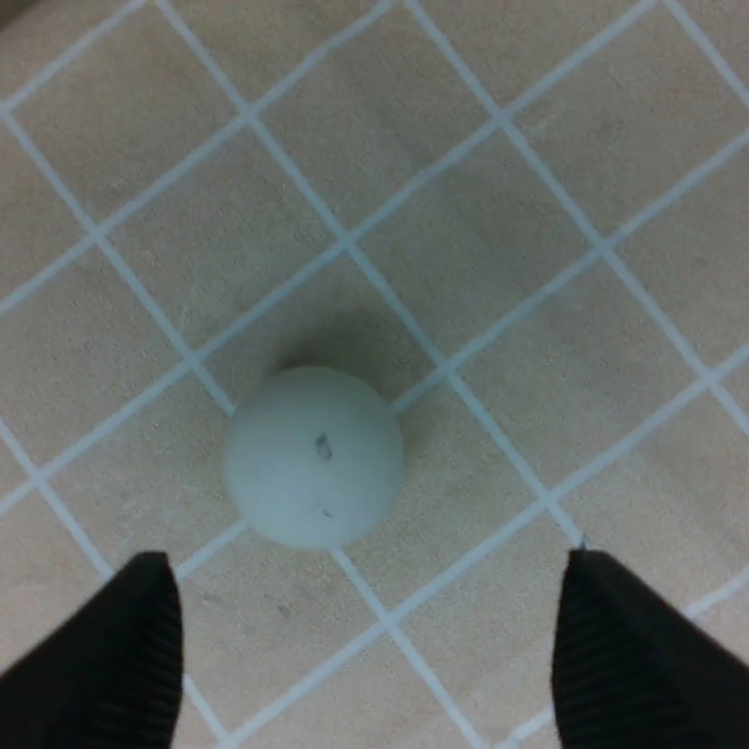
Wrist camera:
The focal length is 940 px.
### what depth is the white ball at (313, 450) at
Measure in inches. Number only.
7.2

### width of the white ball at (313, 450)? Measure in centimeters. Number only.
3.7

